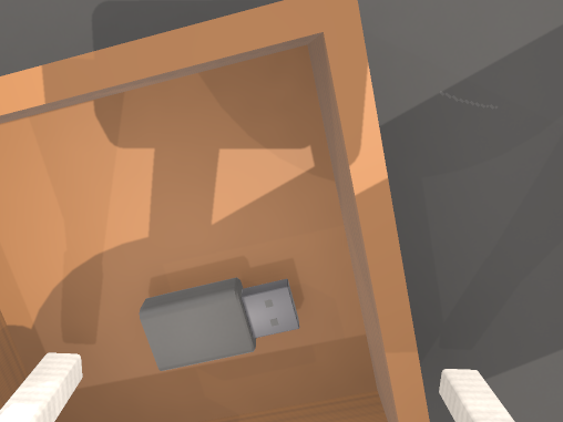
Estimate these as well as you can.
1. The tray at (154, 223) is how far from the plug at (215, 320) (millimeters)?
Roughly 28 millimeters in a straight line.
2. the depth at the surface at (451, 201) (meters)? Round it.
0.11 meters from the camera.
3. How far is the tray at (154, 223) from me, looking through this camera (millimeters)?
Depth: 110 millimeters.
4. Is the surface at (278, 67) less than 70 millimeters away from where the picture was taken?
nope
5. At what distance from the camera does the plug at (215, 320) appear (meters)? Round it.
0.11 meters, roughly.
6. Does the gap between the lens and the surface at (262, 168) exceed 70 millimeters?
yep
